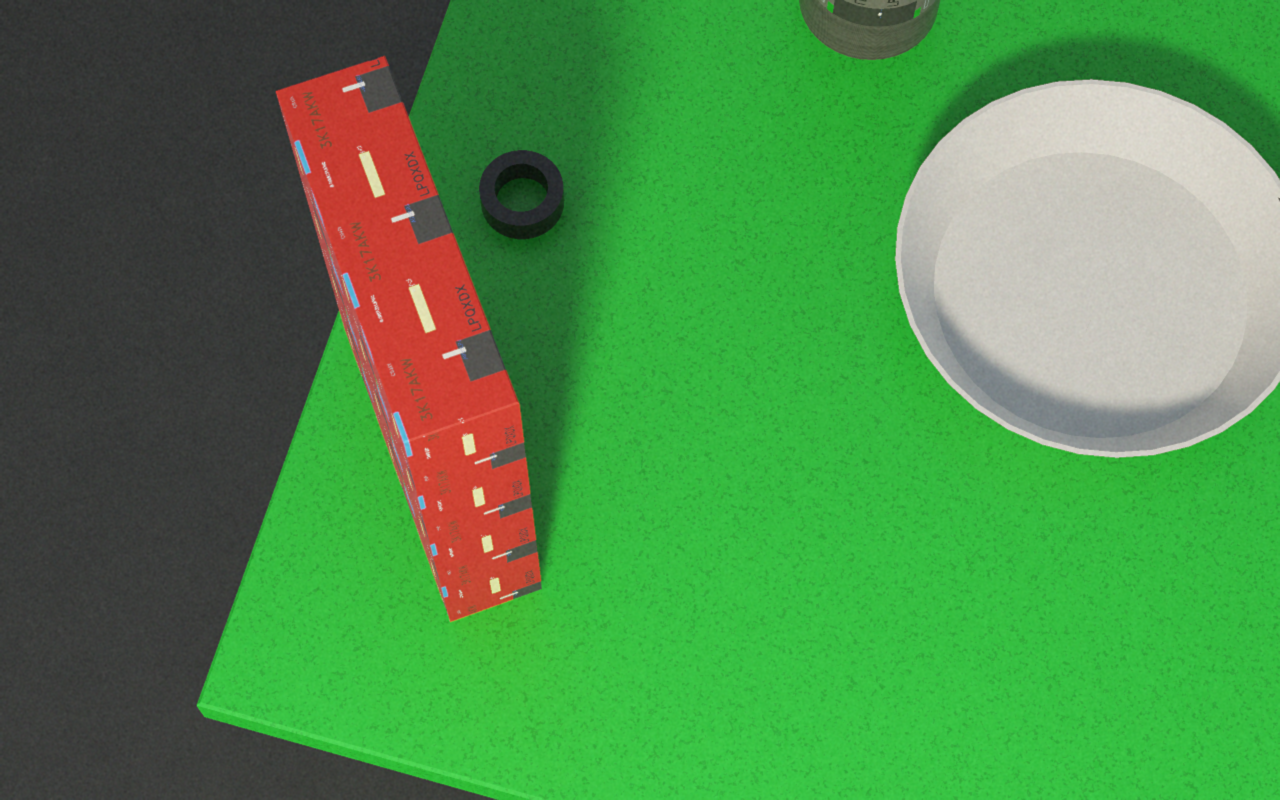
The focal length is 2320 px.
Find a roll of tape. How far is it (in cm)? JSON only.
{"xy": [514, 170], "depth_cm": 139.7}
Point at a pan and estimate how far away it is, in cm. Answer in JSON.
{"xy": [1097, 268], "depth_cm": 138.2}
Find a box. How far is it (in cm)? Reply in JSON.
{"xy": [417, 334], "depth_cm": 105.7}
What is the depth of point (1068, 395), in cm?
135.2
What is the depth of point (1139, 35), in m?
1.446
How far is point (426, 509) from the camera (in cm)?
112.6
